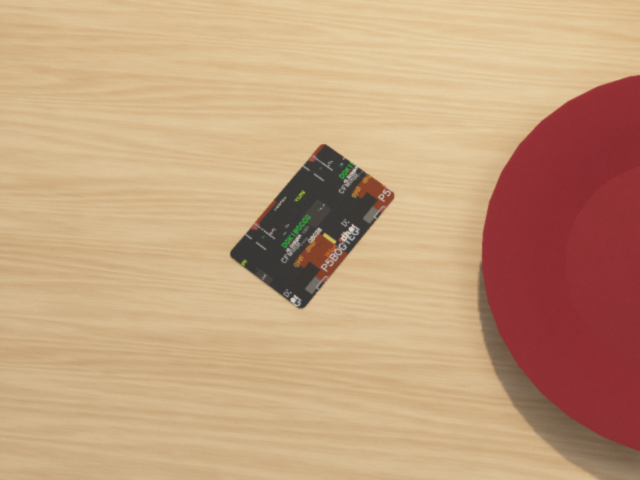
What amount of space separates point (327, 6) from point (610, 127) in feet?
0.60

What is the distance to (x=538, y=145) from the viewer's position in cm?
74.1

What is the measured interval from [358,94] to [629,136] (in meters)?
0.16

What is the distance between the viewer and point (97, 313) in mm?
750

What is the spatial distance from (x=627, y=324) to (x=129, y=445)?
276 mm

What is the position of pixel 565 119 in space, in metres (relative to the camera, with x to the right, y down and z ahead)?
(0.136, -0.067, 0.745)

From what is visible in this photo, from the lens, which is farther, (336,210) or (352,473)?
(336,210)

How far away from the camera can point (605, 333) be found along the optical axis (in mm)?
720

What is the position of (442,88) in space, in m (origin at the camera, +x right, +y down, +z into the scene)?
(0.071, -0.088, 0.779)

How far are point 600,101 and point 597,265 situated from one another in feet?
0.30

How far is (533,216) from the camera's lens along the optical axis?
2.415ft

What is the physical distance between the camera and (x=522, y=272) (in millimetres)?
725

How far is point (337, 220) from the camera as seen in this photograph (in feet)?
2.48

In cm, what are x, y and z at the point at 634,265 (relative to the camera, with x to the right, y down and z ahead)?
(17.2, 1.4, 73.1)

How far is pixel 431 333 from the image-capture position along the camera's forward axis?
0.73 m

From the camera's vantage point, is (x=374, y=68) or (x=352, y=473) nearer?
(x=352, y=473)

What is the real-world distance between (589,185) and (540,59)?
0.278 feet

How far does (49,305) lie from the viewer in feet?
2.47

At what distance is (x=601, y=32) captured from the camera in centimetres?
78.3

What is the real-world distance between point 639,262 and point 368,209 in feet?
0.50
